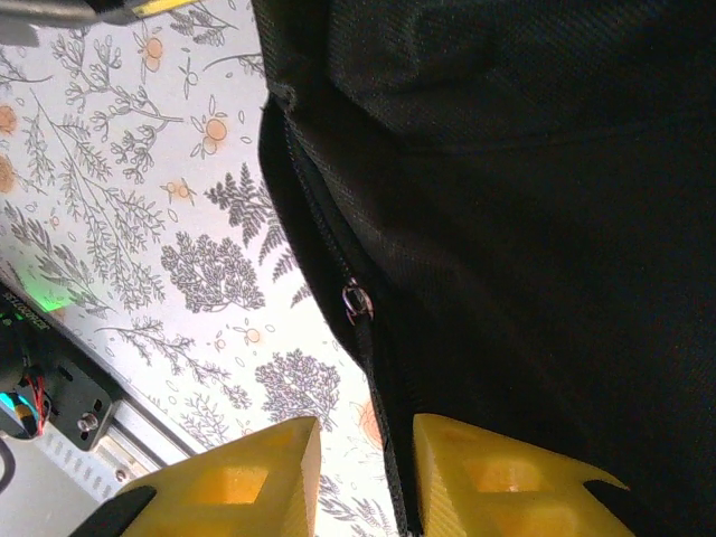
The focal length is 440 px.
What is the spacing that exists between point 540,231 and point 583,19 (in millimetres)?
56

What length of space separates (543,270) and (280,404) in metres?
0.197

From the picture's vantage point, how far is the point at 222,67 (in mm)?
232

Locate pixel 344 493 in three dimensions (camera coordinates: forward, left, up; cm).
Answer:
(27.6, 1.1, -14.4)

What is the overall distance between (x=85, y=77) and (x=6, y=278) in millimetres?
175

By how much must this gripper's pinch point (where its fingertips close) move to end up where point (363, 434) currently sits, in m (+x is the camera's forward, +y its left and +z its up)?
(0.167, 0.000, -0.064)

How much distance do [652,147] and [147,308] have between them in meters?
0.288

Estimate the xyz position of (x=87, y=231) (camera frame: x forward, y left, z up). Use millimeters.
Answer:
(291, 184, 25)

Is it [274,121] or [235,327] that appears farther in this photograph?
[235,327]

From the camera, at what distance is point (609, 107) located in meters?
0.116

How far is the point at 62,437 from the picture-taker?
0.356 meters

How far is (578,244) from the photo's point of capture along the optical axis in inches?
5.20

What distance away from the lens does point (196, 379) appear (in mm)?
292

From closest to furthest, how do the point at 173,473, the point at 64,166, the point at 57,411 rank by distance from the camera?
the point at 173,473 < the point at 64,166 < the point at 57,411

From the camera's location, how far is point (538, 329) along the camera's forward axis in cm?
13.2

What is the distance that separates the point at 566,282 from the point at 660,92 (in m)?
0.056

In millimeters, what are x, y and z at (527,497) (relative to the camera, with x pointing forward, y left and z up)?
(62, -24, -33)

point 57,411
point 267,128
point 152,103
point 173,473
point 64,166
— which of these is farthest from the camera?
point 57,411

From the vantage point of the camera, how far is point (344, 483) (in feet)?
0.899

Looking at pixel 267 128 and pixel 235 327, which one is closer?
pixel 267 128

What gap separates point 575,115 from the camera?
0.390 feet

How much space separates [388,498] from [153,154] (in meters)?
0.252

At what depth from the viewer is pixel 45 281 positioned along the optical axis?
1.040 feet

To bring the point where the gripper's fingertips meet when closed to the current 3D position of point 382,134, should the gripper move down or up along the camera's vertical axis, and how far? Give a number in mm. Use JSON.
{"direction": "up", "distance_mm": 73}

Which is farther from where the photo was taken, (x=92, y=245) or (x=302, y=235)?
(x=92, y=245)

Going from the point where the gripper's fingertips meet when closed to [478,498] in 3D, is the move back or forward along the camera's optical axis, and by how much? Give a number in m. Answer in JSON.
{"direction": "back", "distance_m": 0.032}

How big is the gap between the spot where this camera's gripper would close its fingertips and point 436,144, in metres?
0.081
